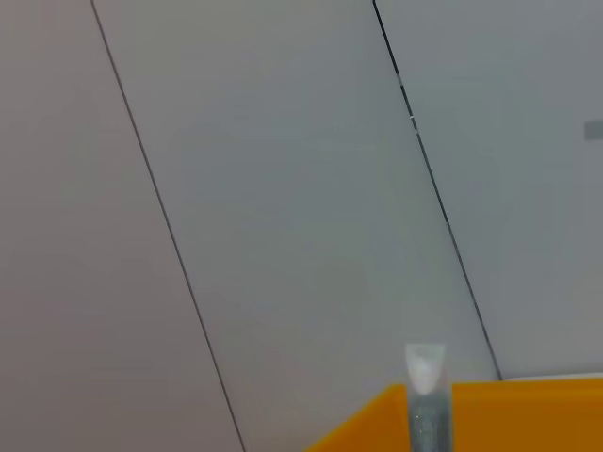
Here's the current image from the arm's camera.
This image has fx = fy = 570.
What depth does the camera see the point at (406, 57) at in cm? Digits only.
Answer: 72.1
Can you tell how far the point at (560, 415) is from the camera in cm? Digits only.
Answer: 36.0
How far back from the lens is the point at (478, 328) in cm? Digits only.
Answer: 72.8
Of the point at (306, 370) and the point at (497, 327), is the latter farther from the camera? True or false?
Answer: true
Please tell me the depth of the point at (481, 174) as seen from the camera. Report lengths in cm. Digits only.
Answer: 69.2
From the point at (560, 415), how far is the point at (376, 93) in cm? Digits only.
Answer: 43.8
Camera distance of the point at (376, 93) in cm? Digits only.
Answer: 69.2
